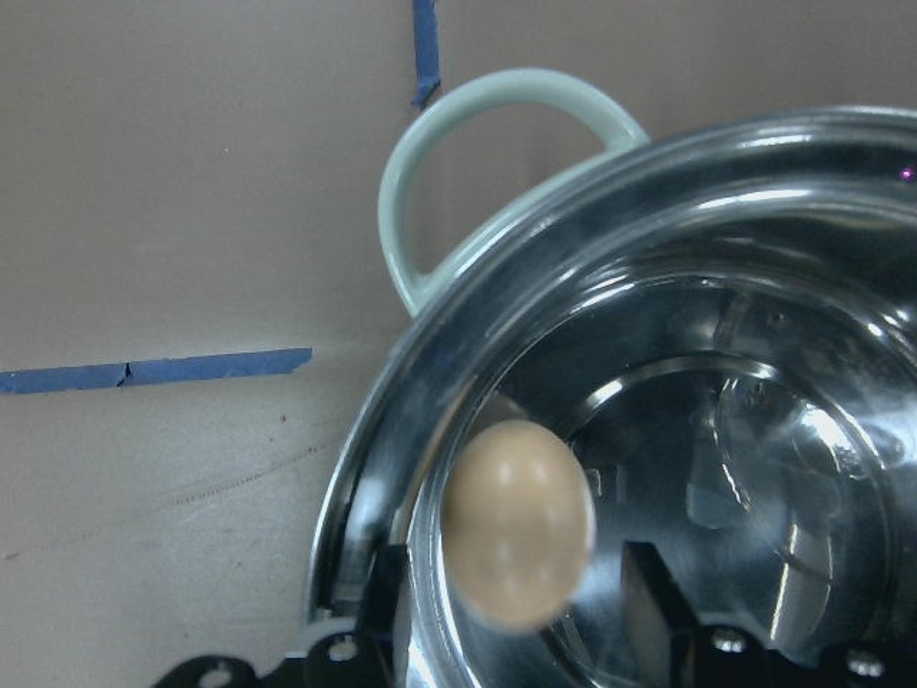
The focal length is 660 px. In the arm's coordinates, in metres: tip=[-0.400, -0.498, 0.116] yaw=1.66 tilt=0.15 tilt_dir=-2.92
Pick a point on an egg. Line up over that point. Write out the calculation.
Egg: pixel (517, 515)
Going straight down, the gripper lands at: (507, 546)
Error right in the picture ≈ 0.003 m
Error up in the picture ≈ 0.009 m
Picture right, in the arm's axes = (cos(yaw), sin(yaw)) = (cos(1.66), sin(1.66)) = (-0.089, 0.996)
Picture up, in the arm's axes = (-sin(yaw), cos(yaw)) = (-0.996, -0.089)
Move = error right * picture right + error up * picture up = 0.003 * (-0.089, 0.996) + 0.009 * (-0.996, -0.089) = (-0.009, 0.002) m
Goal = tip + move = (-0.400, -0.498) + (-0.009, 0.002) = (-0.409, -0.496) m
Length of the move = sqrt((-0.009)^2 + 0.002^2) = 0.009 m
Lined up before the move (within 0.02 m)? 0.009 < 0.02, so yes
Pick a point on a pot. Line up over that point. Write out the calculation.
Pot: pixel (692, 304)
Going straight down, the gripper lands at: (507, 546)
Error right in the picture ≈ 0.065 m
Error up in the picture ≈ 0.074 m
Picture right, in the arm's axes = (cos(yaw), sin(yaw)) = (cos(1.66), sin(1.66)) = (-0.089, 0.996)
Picture up, in the arm's axes = (-sin(yaw), cos(yaw)) = (-0.996, -0.089)
Move = error right * picture right + error up * picture up = 0.065 * (-0.089, 0.996) + 0.074 * (-0.996, -0.089) = (-0.079, 0.058) m
Goal = tip + move = (-0.400, -0.498) + (-0.079, 0.058) = (-0.479, -0.440) m
Length of the move = sqrt((-0.079)^2 + 0.058^2) = 0.098 m
Lined up before the move (within 0.02 m)? 0.098 >= 0.02, so no
